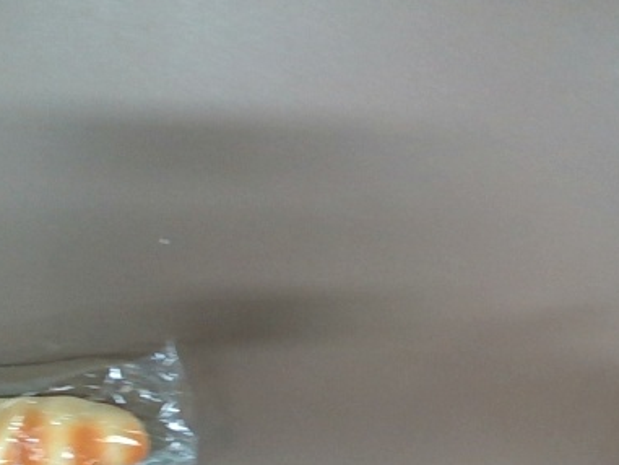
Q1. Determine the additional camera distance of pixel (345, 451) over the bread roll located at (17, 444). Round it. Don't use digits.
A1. Seven centimetres.

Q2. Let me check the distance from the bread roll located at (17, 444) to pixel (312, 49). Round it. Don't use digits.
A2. Twenty-nine centimetres.

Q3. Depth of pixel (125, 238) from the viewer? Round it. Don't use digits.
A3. Thirty-seven centimetres.

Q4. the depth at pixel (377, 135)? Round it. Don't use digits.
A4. Thirty-nine centimetres.

